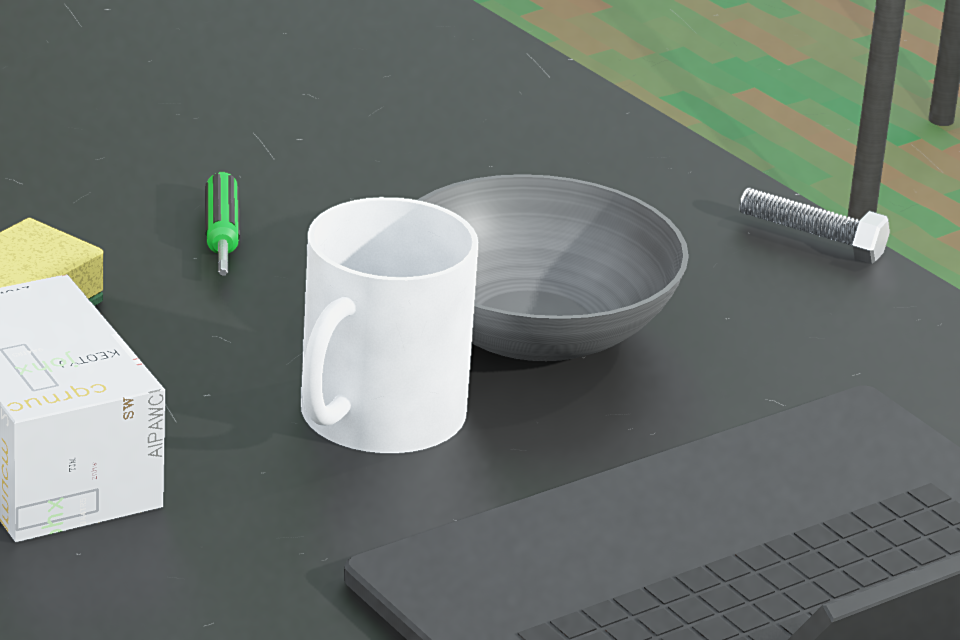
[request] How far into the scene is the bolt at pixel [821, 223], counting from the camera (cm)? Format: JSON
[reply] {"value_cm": 198}
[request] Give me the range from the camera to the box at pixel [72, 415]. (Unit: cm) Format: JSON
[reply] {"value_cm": 165}
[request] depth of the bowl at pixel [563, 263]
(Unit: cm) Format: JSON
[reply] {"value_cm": 192}
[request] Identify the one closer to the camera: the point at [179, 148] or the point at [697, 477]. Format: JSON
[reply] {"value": "point at [697, 477]"}
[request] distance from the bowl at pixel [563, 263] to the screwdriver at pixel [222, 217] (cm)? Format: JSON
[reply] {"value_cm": 20}
